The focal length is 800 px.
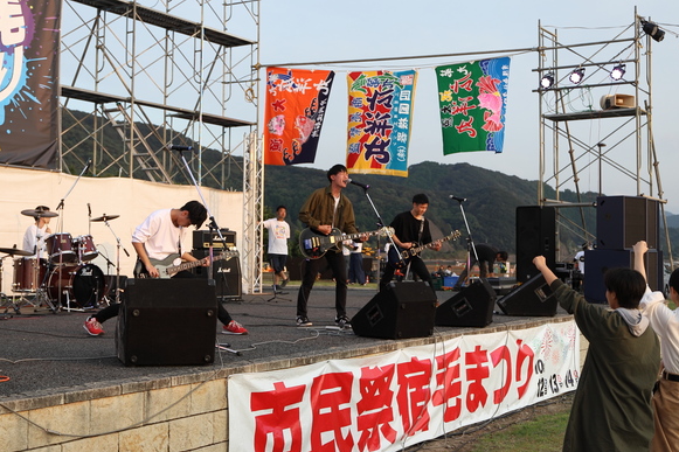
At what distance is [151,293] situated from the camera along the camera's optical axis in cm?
521

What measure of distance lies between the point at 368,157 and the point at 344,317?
7482mm

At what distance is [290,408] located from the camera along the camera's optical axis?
533cm

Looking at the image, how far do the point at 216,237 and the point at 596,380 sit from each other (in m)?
10.1

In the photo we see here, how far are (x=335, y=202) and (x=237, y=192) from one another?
8742 mm

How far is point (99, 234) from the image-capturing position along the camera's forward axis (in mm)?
14146

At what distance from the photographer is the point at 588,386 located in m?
4.29

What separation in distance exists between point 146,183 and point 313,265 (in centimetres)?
745

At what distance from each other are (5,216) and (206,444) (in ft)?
30.9

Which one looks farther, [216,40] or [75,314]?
[216,40]

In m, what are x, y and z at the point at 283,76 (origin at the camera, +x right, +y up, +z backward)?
(-1.16, 3.09, -16.34)

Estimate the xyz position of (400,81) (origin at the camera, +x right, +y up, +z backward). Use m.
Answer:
(1.19, 2.85, -15.61)

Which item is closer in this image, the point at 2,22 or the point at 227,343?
the point at 227,343

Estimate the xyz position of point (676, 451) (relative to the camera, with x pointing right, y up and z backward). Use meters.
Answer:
(1.78, -1.19, -4.28)

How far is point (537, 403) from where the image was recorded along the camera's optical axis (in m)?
9.16

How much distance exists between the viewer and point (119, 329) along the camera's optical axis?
5.49m

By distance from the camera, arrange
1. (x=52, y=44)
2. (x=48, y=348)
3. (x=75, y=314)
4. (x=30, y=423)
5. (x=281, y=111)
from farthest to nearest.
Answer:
(x=281, y=111)
(x=52, y=44)
(x=75, y=314)
(x=48, y=348)
(x=30, y=423)

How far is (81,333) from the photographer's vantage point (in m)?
8.07

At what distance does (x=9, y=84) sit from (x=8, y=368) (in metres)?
8.43

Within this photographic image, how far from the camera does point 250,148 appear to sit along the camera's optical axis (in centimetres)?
1711

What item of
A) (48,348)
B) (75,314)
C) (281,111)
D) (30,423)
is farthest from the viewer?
(281,111)

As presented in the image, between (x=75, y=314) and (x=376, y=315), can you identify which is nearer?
(x=376, y=315)

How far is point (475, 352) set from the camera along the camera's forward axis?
308 inches
